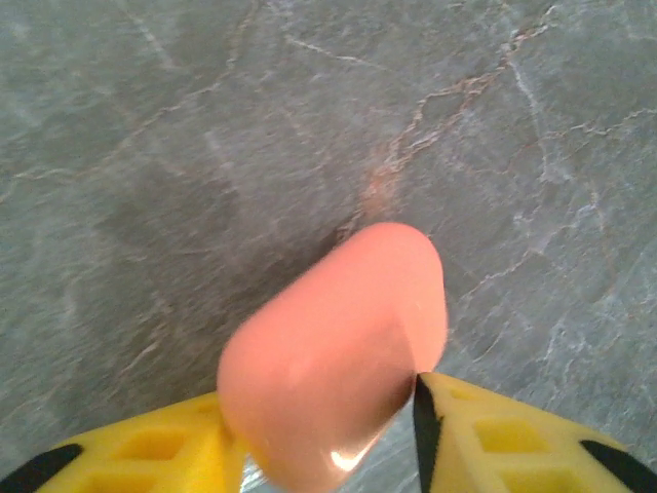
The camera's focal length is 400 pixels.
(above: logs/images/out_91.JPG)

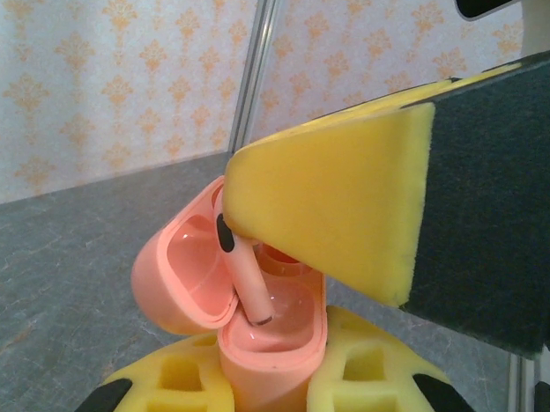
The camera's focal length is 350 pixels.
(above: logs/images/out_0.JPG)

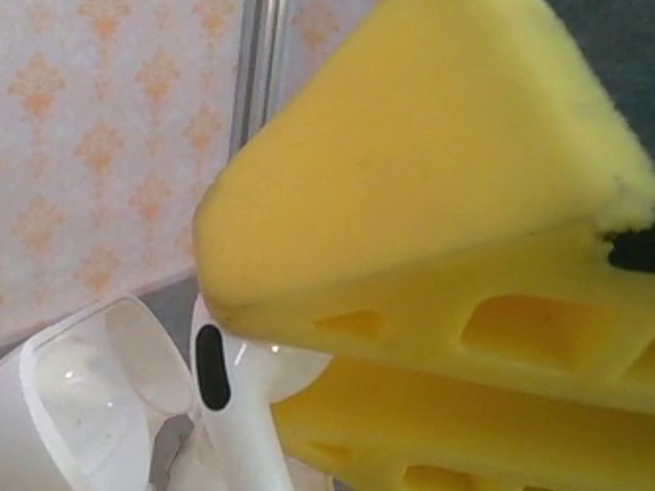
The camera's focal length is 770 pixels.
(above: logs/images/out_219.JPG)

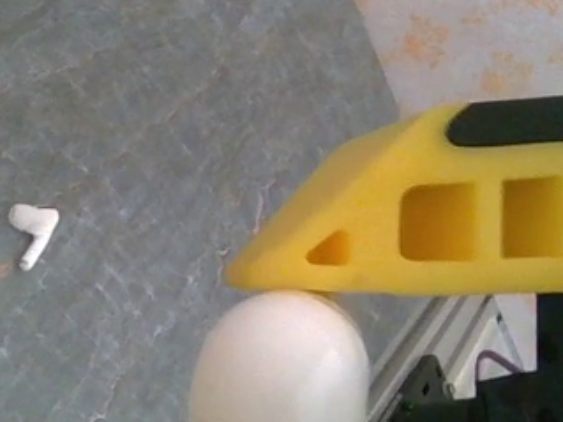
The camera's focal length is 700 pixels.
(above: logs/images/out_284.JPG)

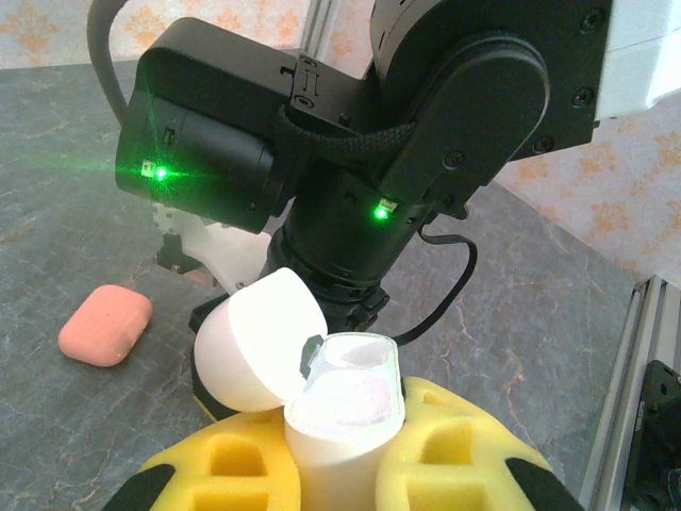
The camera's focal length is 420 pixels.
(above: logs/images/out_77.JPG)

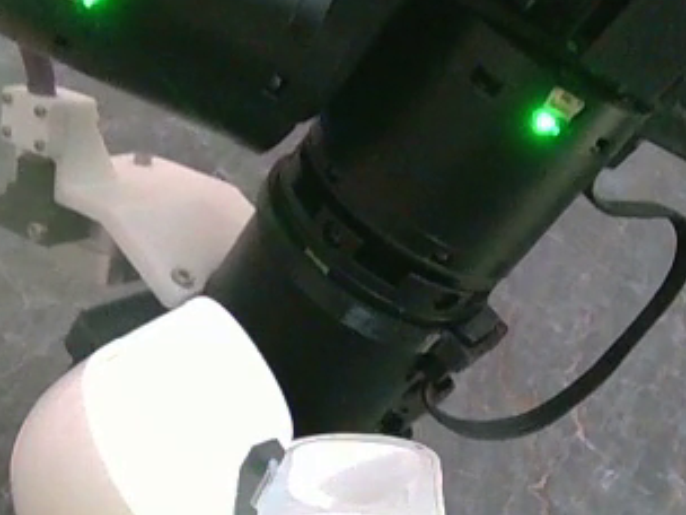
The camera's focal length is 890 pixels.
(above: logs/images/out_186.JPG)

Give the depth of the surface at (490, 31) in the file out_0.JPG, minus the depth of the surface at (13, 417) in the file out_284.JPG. 29.8 cm.
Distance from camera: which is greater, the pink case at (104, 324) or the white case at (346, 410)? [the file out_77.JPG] The pink case.
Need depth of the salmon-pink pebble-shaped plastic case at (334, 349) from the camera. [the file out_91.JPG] Around 7.3 cm.
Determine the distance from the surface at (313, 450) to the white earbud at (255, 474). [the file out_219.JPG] Around 1.9 cm.
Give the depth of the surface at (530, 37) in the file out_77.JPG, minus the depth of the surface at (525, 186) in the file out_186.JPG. -5.9 cm.
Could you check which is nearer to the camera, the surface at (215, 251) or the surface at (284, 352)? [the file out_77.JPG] The surface at (284, 352).
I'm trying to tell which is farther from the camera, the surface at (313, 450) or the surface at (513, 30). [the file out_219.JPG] The surface at (313, 450).
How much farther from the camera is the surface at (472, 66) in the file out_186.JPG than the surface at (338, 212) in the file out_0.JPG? 10.4 cm.
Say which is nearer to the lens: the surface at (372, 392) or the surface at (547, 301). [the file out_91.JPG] The surface at (372, 392).
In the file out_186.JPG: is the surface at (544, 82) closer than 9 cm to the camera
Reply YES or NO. NO.
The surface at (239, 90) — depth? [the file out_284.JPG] Around 51.2 cm.
